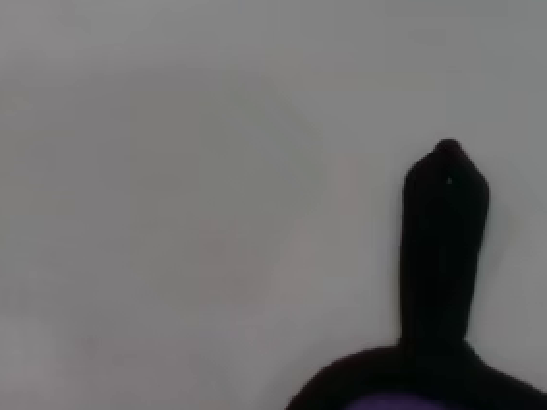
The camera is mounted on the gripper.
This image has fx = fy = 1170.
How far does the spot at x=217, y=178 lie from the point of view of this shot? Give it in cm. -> Roughly 27.2 cm.
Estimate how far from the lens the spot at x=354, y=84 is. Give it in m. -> Roughly 0.296 m.
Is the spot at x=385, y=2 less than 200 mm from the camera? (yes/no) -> No.
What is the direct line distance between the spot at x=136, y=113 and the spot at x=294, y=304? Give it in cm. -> Roughly 5.9 cm.
